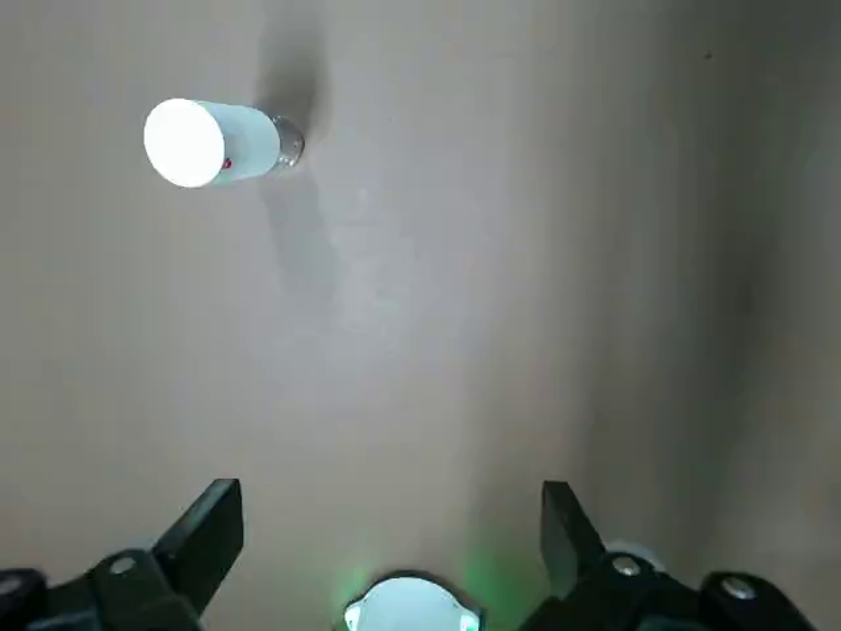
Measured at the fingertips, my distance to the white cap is thirty-one centimetres.
